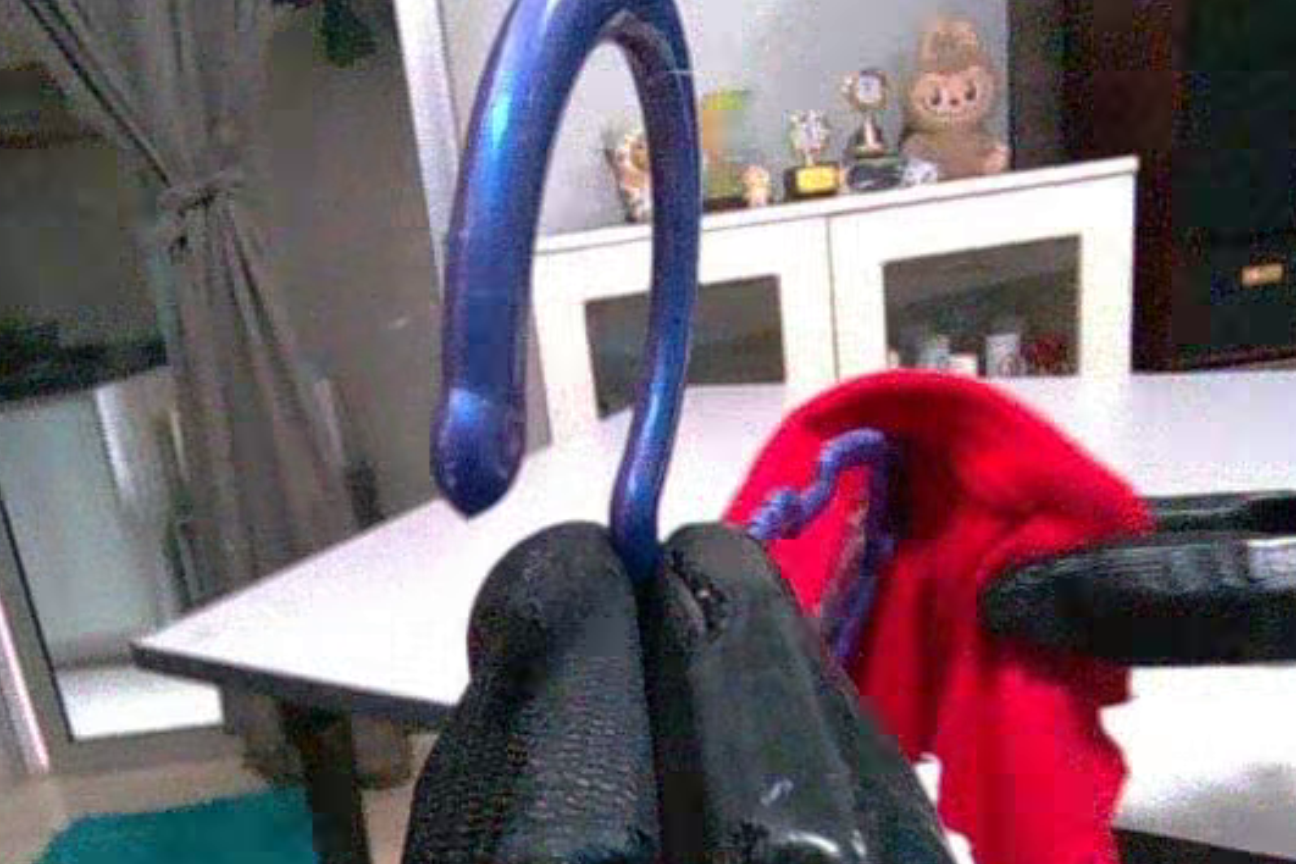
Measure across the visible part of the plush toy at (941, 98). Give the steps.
True span ~ 11.9 cm
Edge pixels: (906, 98), (994, 98)
Span in the image = 994 - 906 = 88 px
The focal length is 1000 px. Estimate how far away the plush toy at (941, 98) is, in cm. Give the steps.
Depth = focal length * true span / span in the image = 1000 * 11.9 / 88 = 135.2 cm
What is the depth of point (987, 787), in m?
0.20
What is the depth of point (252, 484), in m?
1.43
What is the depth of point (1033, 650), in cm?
19.6
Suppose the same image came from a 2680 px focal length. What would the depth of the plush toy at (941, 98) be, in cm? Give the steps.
Depth = focal length * true span / span in the image = 2680 * 11.9 / 88 = 362.4 cm
